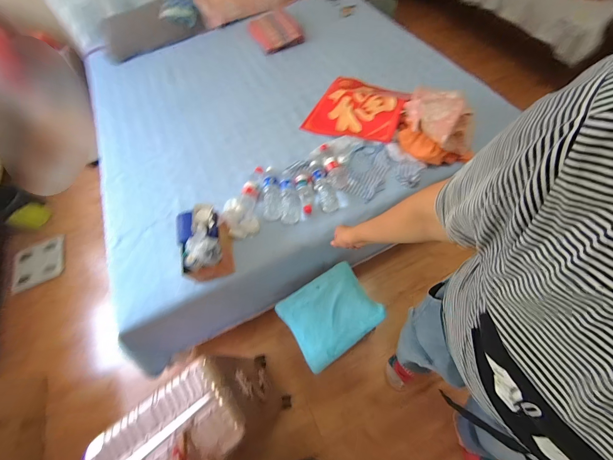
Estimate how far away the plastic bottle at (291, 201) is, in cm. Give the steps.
Endpoints: (288, 178), (289, 224)
Actual size ≈ 17.5 cm
Apparent size = sqrt((289 - 288)^2 + (224 - 178)^2) = 46 px
Focal length ≈ 260 px
Depth = focal length * actual size / apparent size = 260 * 17.5 / 46 = 98.9 cm
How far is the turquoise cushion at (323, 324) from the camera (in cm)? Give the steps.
Endpoints: (305, 362), (382, 304)
Actual size ≈ 36.7 cm
Apparent size = sqrt((382 - 305)^2 + (362 - 304)^2) = 96 px
Depth = focal length * actual size / apparent size = 260 * 36.7 / 96 = 99.4 cm
